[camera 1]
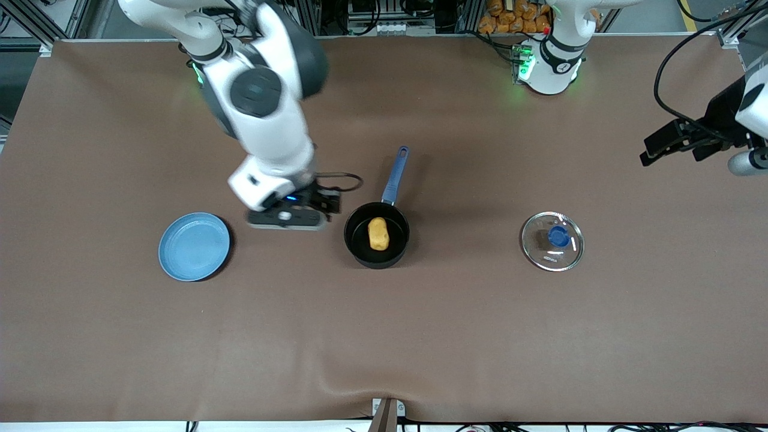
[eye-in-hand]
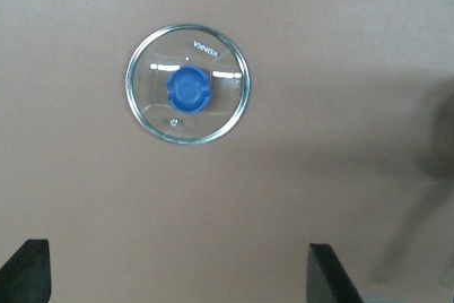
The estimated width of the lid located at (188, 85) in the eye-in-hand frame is 17.2 cm.
